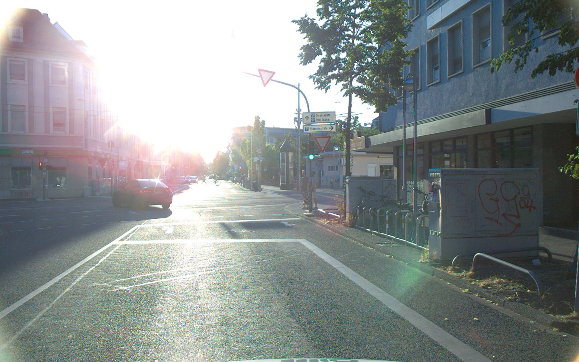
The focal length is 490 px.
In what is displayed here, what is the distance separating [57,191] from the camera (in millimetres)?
39535

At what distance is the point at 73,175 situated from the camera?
1582 inches

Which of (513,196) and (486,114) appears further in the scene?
(486,114)

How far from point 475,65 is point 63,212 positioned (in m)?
19.2

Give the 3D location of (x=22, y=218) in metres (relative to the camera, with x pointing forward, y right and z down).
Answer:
(20.80, -11.62, 1.63)

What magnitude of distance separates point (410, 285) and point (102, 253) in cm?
657

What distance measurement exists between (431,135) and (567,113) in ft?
19.9

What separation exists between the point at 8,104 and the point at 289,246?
35.0 m

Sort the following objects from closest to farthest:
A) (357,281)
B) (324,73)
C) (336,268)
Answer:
(357,281) < (336,268) < (324,73)

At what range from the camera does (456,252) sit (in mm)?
8849

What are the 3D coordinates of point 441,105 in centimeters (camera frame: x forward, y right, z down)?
(1929, 583, -275)

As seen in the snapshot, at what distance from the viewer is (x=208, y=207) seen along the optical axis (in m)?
25.7

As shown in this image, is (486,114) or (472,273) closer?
(472,273)

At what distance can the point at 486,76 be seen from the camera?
16125mm

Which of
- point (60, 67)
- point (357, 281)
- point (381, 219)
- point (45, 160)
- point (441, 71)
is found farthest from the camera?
point (60, 67)

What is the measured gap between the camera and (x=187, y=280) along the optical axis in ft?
24.2

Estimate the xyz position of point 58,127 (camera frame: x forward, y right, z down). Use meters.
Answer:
(39.74, -19.23, -3.91)

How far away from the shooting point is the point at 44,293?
6.58 meters

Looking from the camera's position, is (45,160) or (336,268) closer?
(336,268)

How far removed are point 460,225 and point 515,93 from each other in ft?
24.7

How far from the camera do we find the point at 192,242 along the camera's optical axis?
11872mm

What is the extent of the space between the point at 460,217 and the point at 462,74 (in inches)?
405

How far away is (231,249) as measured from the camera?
10.7m
